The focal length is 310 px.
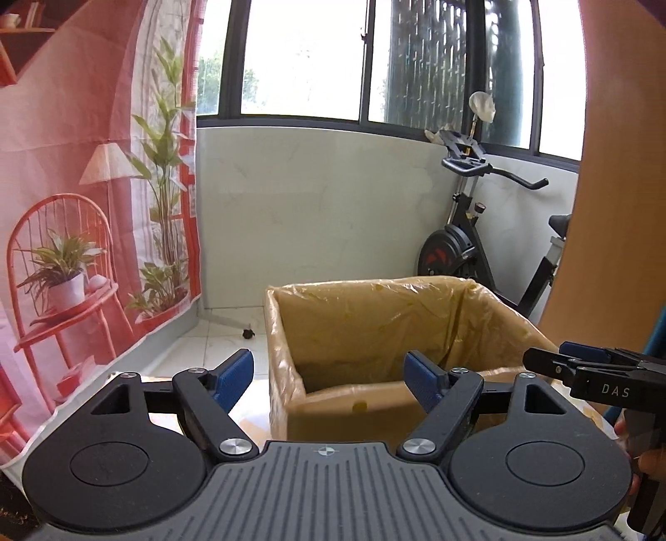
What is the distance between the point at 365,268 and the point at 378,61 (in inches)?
49.23

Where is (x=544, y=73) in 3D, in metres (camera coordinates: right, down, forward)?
(1.125, -1.079, 1.040)

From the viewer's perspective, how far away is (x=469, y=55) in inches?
58.20

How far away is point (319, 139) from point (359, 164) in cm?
24.5

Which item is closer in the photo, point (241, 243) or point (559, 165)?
point (559, 165)

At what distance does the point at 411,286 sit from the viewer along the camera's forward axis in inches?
15.74

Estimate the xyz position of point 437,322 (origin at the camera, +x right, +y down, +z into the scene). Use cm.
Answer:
(15.2, 5.6, 41.3)

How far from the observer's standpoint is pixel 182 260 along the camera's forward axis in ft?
3.986

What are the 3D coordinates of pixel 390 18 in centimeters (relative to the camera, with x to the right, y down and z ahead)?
(37.7, -159.0, 134.9)

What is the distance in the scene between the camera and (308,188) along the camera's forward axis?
5.042ft

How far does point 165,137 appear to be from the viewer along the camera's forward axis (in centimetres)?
96.8

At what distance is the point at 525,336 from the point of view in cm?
30.6

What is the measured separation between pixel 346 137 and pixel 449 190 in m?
0.691

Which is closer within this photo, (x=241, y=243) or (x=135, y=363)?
(x=135, y=363)

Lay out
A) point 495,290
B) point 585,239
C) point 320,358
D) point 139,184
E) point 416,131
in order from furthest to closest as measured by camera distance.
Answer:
point 416,131, point 495,290, point 139,184, point 585,239, point 320,358

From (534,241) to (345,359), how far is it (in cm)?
124.4

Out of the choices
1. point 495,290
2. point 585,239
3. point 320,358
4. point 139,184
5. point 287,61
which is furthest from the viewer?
point 287,61

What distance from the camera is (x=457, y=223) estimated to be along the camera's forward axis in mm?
1403

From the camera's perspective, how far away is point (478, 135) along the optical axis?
162.6 cm

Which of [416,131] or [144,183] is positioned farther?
[416,131]

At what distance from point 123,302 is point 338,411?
101.3cm

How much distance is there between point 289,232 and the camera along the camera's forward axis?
1.605 metres

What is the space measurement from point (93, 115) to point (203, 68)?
3.008 feet
